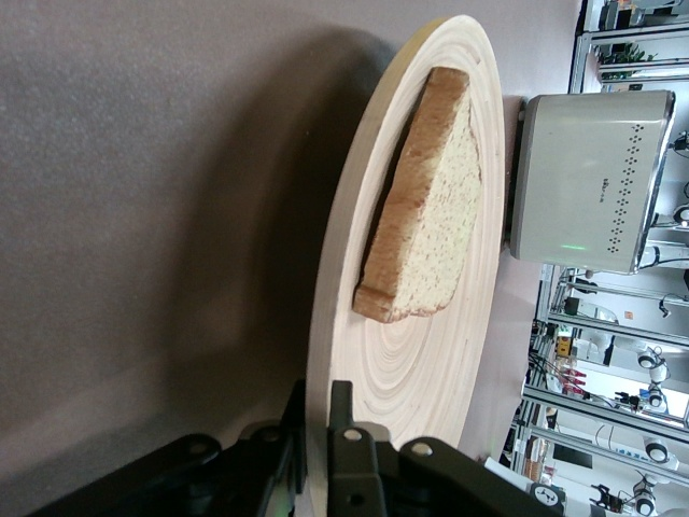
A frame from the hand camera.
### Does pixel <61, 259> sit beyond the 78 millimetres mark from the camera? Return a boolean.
True

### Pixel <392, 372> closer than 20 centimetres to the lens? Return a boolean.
False

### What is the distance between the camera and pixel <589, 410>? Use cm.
129

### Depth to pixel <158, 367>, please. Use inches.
5

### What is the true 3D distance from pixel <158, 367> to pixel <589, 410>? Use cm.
148

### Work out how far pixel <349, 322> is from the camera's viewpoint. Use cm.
18

